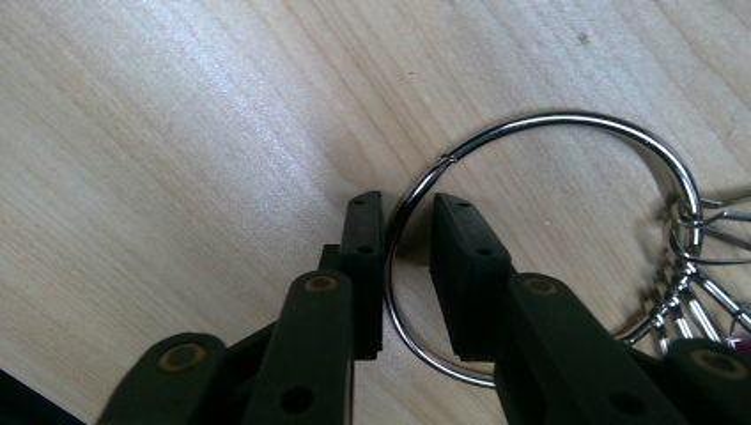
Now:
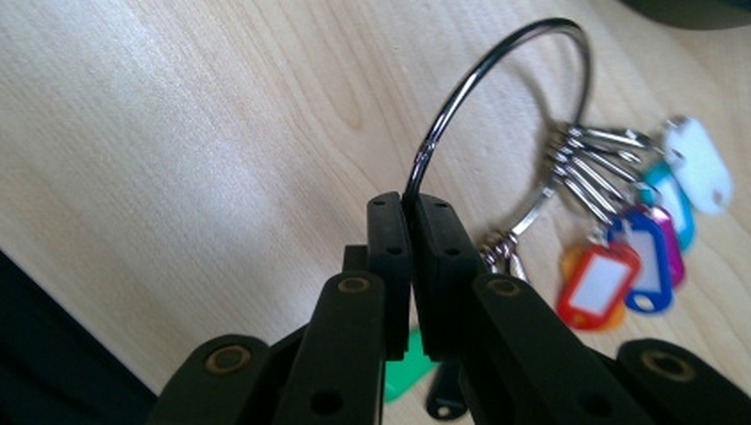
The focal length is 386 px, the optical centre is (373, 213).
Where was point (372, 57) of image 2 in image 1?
[378, 92]
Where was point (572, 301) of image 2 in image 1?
hidden
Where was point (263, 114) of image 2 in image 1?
[243, 190]
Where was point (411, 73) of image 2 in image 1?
[439, 105]
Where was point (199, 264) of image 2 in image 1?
hidden
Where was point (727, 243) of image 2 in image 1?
out of view
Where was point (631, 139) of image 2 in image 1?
out of view
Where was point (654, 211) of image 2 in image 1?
out of view
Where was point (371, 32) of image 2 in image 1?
[371, 57]
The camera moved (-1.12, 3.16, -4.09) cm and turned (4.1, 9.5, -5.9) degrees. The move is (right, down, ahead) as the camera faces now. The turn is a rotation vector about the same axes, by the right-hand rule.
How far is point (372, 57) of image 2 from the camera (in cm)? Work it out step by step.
Same point in image 1: (378, 92)
Lens distortion: small
Without the rotation = (378, 92) rotated by (-4.1, -9.5, 5.9) degrees = (325, 119)
Shift in y = 119 - 57 = 62 px
Pixels from centre = 119 - 213 = -94 px
Depth = (focal length * move down - pixels from centre * move ahead) / shift = (386 * 3.16 - (-94) * (-4.09)) / 62 = (1219.76 - 384.46) / 62 = 835.3 / 62 = 13.5 cm
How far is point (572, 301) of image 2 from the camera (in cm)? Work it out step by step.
Same point in image 1: hidden, so can't triangulate
Depth by eye ≈ 16.8 cm
